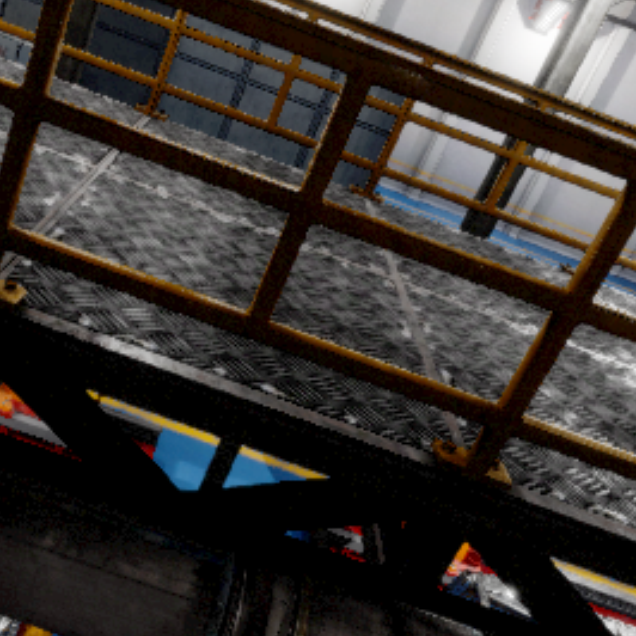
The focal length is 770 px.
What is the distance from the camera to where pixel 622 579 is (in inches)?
130

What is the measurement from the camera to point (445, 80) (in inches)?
95.2

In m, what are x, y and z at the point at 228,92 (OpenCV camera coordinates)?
(-2.20, -5.48, 17.94)

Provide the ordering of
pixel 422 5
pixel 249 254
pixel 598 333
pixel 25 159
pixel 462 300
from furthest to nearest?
pixel 422 5 → pixel 598 333 → pixel 462 300 → pixel 249 254 → pixel 25 159

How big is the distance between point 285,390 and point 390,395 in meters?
0.57

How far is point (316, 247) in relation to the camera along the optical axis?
16.0 ft

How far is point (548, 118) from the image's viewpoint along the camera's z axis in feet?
8.17

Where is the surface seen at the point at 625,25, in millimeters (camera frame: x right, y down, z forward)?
(10226, -10062, 27053)

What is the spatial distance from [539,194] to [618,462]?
27.5 metres

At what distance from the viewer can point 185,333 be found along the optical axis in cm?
314

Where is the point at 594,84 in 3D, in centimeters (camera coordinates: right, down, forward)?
(936, -820, 2761)

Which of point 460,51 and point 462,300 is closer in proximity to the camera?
point 462,300

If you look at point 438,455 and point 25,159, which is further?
point 438,455

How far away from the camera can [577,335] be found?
5.44 metres

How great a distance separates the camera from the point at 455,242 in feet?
21.2

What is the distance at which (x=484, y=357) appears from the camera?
4.34 m

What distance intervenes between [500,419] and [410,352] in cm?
103

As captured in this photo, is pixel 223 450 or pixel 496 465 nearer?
pixel 496 465

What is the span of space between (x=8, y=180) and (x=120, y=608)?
1.52m

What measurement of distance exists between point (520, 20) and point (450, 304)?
24.8m

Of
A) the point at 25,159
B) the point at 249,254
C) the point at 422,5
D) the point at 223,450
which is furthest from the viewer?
the point at 422,5

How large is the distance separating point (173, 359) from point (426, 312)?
2.09 meters

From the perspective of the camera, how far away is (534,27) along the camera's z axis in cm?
2675
